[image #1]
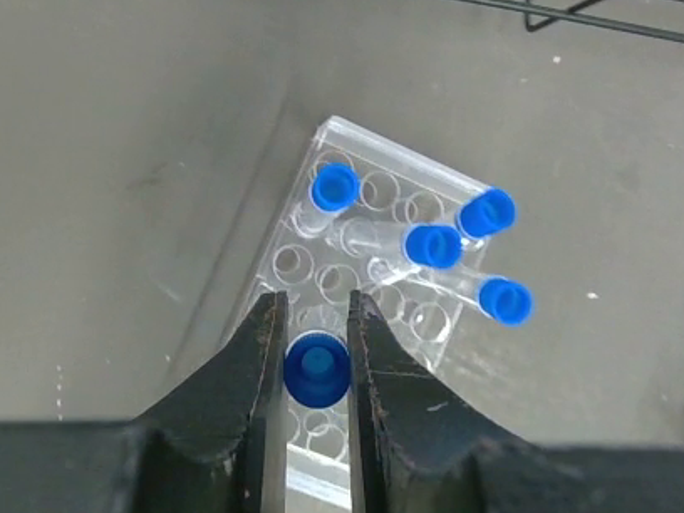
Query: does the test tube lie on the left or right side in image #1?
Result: right
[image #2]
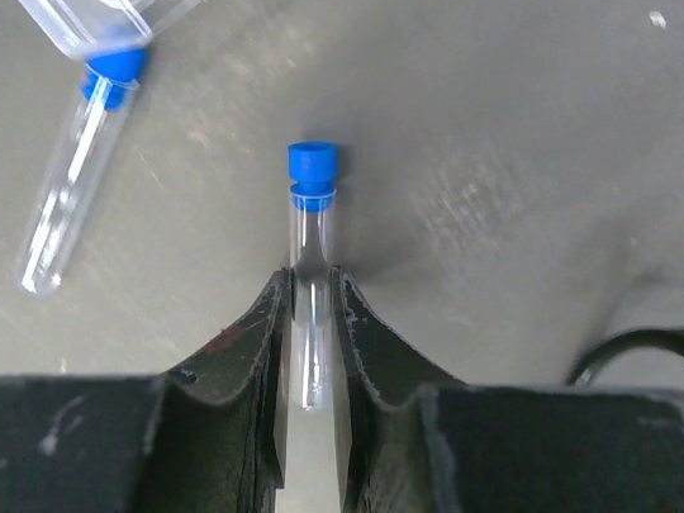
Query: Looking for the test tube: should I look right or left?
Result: left
